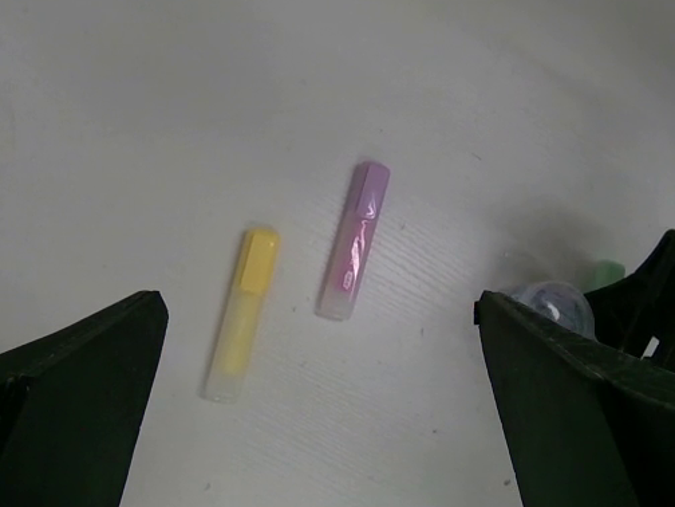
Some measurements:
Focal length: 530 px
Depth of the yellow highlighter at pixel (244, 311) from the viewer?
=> 35.3cm
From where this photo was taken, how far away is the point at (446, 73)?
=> 42.3cm
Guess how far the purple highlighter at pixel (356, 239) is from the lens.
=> 37.6cm
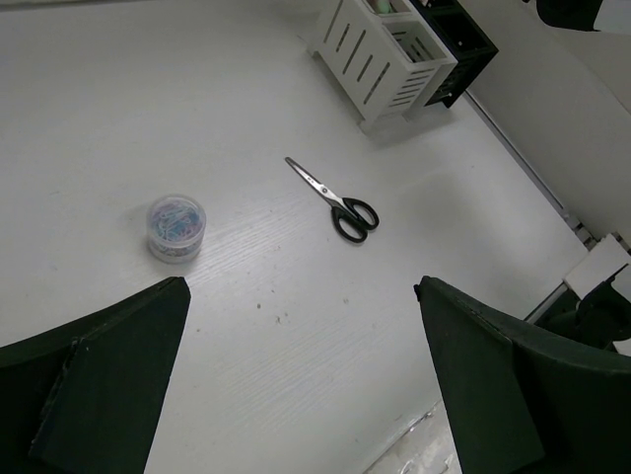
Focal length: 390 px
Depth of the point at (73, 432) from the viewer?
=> 8.1cm
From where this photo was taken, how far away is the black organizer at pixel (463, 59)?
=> 56.9cm
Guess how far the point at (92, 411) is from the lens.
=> 8.7cm
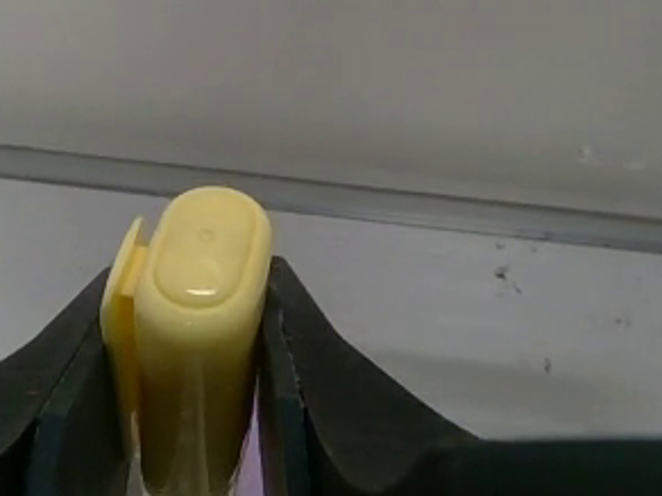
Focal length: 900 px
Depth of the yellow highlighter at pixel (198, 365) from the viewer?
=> 11.4cm
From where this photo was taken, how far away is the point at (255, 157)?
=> 43.5cm
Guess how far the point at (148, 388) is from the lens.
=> 12.0cm
